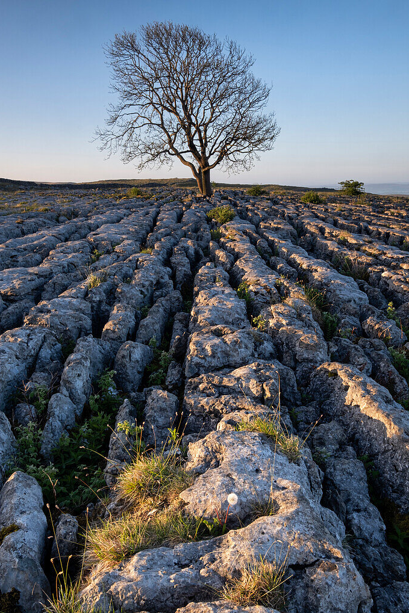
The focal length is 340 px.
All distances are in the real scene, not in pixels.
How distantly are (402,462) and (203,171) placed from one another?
133ft

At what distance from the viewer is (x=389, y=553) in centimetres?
465

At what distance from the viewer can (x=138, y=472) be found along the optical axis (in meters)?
4.95

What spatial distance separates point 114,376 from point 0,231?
15.5 m

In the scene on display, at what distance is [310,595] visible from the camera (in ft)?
11.0

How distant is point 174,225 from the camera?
71.8ft

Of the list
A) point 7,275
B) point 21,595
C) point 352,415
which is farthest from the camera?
point 7,275

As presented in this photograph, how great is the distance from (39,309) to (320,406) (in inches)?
320

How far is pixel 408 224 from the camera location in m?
23.1

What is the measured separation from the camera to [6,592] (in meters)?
3.89

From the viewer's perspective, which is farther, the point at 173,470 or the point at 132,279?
the point at 132,279

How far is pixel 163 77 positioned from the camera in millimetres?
38521

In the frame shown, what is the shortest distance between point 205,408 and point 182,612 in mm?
3698

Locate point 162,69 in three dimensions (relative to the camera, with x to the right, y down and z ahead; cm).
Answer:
(-462, -2646, 3812)

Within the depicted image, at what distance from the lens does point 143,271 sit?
1368 centimetres

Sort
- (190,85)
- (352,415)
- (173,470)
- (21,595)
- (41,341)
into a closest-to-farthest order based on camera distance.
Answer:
(21,595), (173,470), (352,415), (41,341), (190,85)

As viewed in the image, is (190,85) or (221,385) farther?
(190,85)

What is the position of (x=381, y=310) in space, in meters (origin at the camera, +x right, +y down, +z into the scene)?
(6.09, 0.13, 11.53)

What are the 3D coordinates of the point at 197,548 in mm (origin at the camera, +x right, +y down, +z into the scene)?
(-82, 2769, 3816)

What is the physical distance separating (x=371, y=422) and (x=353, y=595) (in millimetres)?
3291

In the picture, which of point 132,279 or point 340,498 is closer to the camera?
point 340,498

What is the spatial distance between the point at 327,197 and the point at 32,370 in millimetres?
42086

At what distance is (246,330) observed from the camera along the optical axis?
889 centimetres
